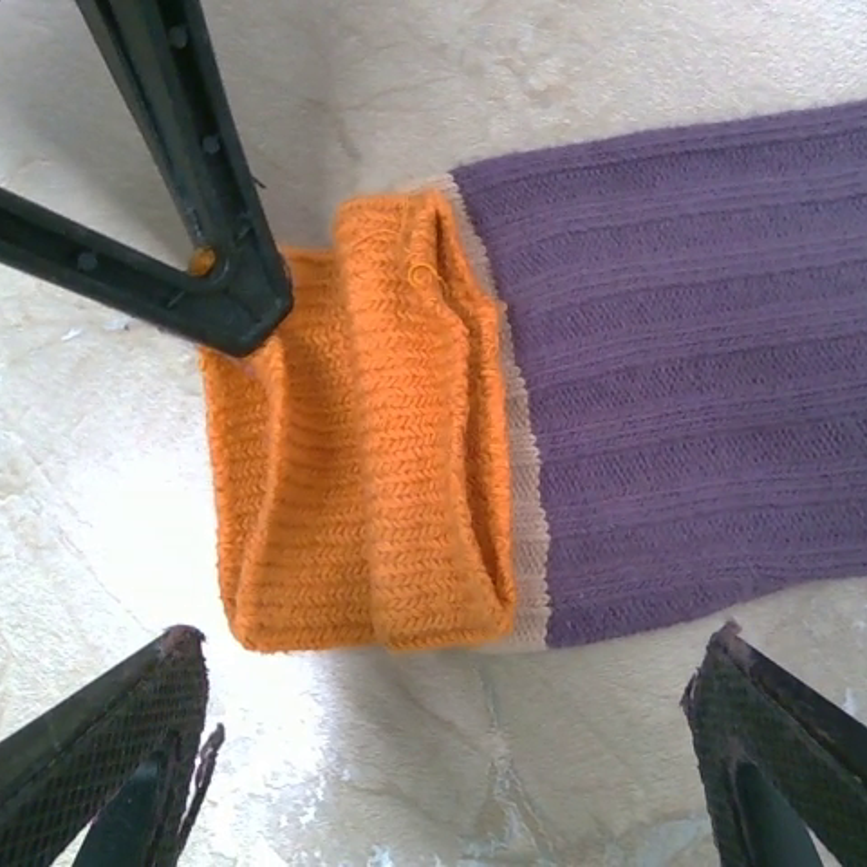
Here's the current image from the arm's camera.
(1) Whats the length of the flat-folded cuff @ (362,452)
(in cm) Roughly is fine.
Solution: Roughly 8 cm
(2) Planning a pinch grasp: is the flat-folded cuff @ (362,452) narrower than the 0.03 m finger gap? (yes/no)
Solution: No
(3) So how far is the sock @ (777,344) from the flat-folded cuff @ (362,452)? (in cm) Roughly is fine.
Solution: Roughly 8 cm
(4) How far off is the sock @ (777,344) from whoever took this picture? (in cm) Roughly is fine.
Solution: Roughly 12 cm
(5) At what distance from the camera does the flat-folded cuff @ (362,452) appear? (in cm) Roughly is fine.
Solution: Roughly 12 cm
